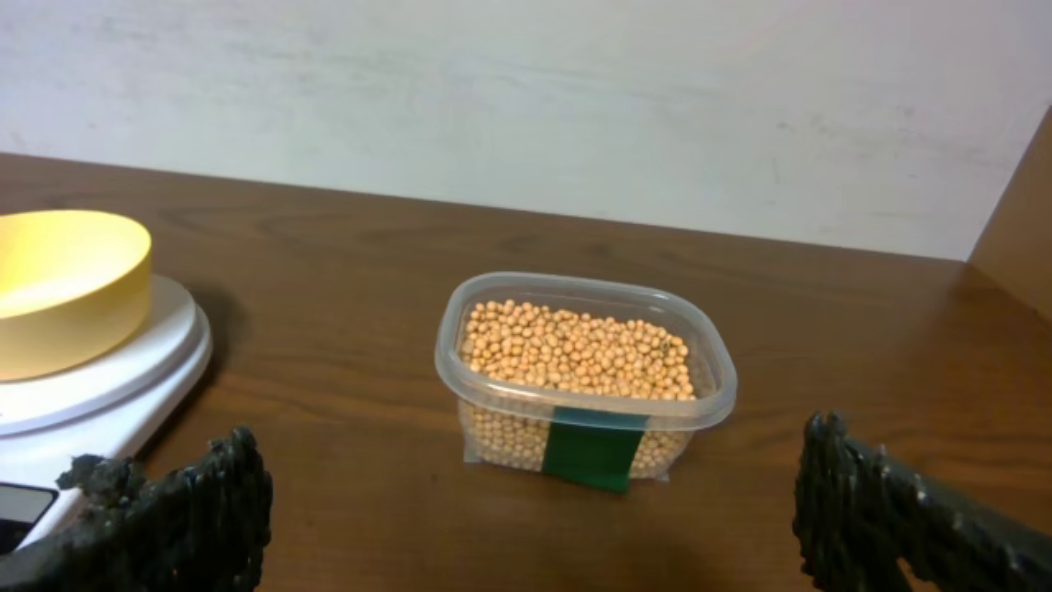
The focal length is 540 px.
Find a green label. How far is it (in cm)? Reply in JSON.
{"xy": [589, 453], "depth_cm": 27.4}
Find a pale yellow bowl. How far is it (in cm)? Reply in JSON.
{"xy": [74, 254], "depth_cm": 32.3}
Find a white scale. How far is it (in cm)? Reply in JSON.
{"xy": [89, 410], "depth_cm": 26.5}
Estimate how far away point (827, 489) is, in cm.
8.1
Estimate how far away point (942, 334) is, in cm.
49.0
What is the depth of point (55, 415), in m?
0.257
